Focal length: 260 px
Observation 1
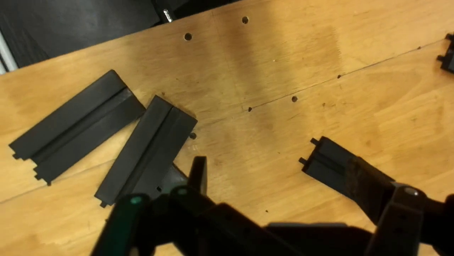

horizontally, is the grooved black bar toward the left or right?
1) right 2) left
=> 2
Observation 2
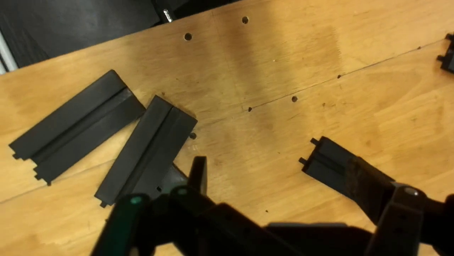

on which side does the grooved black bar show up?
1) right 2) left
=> 2
